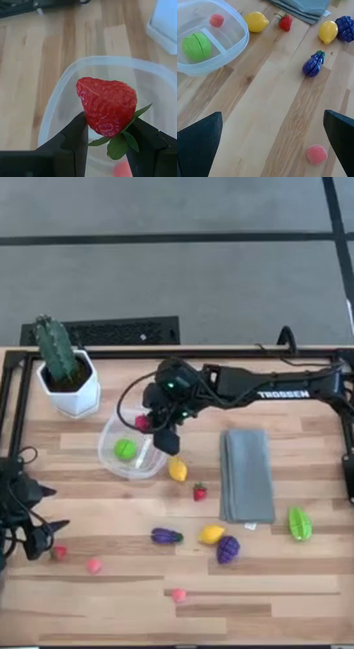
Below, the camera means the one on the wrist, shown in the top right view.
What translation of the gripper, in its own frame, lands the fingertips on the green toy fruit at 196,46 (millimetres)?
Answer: 120 mm left; 31 mm up; 195 mm forward
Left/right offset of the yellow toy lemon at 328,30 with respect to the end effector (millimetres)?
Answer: 152 mm right
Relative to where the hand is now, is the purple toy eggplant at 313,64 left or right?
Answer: Right
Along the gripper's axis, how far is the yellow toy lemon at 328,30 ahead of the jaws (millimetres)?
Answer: 292 mm
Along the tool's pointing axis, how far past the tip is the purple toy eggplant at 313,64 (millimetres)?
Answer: 218 mm
